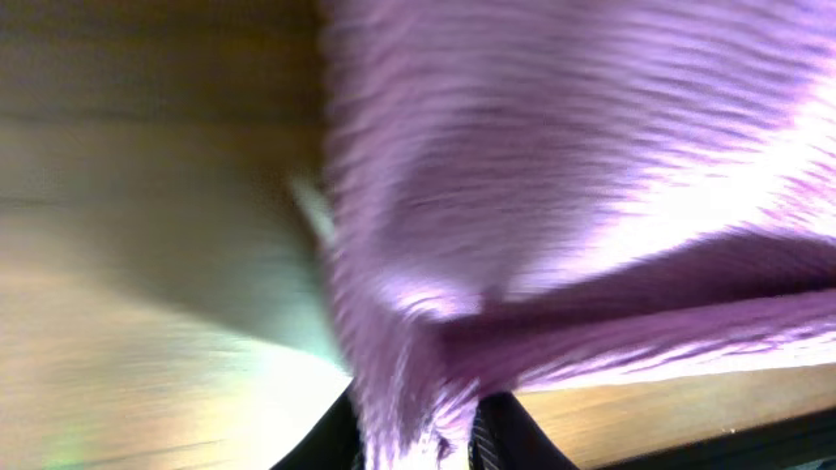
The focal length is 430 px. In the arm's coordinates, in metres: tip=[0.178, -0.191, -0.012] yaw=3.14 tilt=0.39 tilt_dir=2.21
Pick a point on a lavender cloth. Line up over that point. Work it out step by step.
Lavender cloth: at (581, 148)
Spot straight below the gripper: (417, 385)
Error right in the picture ~ 0.028 m
Error up in the picture ~ 0.054 m
Picture right, in the arm's axes = (cos(yaw), sin(yaw)) = (cos(3.14), sin(3.14)) = (-1.000, 0.002)
Picture up, in the arm's axes = (-sin(yaw), cos(yaw)) = (-0.002, -1.000)
Move = error right * picture right + error up * picture up = 0.028 * (-1.000, 0.002) + 0.054 * (-0.002, -1.000) = (-0.028, -0.054) m
New position = tip + move = (0.178, -0.191) + (-0.028, -0.054) = (0.150, -0.245) m
Length of the move = sqrt((-0.028)**2 + (-0.054)**2) = 0.061 m
Lined up already (within 0.02 m)? 0.061 >= 0.02, so no
